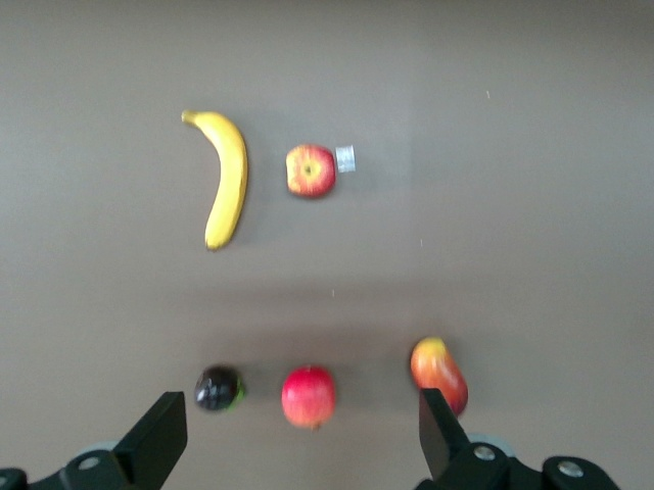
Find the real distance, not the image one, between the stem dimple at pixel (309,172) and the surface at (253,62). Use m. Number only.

0.178

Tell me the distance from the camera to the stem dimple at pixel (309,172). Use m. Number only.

0.500

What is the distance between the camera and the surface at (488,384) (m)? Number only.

0.591

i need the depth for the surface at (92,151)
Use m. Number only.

0.552

